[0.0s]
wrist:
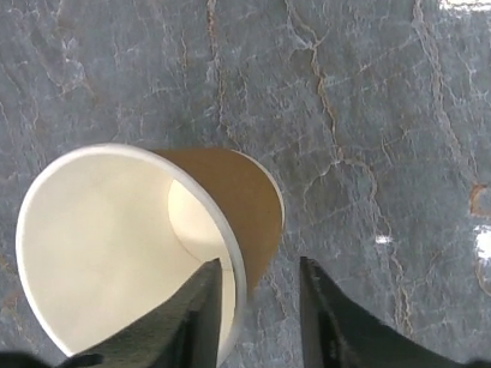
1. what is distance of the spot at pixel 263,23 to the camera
It's about 217 mm away.
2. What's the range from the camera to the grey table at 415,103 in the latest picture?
Approximately 200 mm.
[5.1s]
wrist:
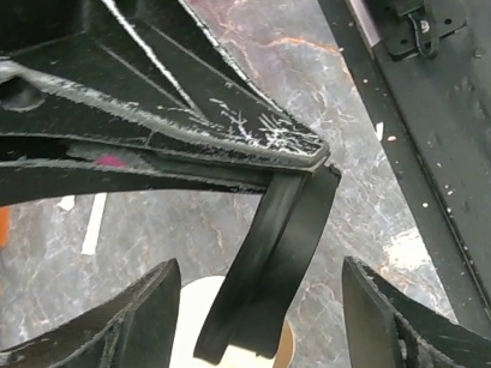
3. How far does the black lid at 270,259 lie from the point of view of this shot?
Approximately 129 mm.
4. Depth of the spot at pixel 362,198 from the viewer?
I'd estimate 397 mm.
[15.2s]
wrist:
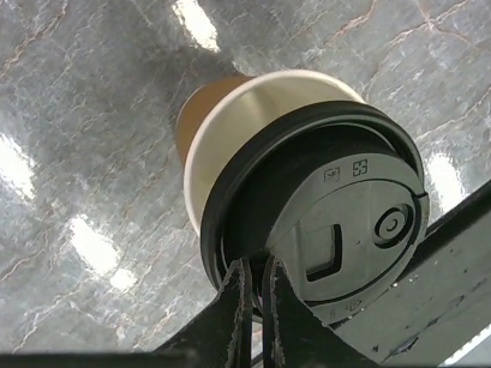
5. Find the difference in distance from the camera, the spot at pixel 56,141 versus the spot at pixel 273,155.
Roughly 98 mm farther from the camera.
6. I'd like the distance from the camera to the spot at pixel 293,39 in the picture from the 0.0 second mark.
The spot at pixel 293,39 in the picture from the 0.0 second mark sits about 214 mm away.
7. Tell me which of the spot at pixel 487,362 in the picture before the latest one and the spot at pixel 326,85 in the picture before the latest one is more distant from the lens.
The spot at pixel 326,85 in the picture before the latest one, by depth.
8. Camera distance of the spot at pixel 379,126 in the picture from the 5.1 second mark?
417 mm, roughly.
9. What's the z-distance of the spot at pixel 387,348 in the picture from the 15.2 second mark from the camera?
380 mm from the camera.
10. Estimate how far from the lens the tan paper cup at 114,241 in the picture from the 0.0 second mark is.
Roughly 198 mm.
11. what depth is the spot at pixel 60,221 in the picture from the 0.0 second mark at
The camera is 175 mm from the spot at pixel 60,221 in the picture from the 0.0 second mark.
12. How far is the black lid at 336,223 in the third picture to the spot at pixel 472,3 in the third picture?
Around 232 mm, point to point.
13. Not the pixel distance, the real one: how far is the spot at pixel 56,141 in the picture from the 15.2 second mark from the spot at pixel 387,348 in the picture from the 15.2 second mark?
That's roughly 299 mm.
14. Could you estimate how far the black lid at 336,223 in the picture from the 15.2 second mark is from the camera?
The depth is 154 mm.
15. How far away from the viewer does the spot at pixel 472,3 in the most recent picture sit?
About 305 mm.
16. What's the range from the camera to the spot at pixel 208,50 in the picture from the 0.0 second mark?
229 mm or so.
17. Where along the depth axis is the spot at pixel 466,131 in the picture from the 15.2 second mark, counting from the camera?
About 337 mm.
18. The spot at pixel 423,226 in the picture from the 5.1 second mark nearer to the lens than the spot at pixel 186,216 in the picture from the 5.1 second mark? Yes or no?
Yes
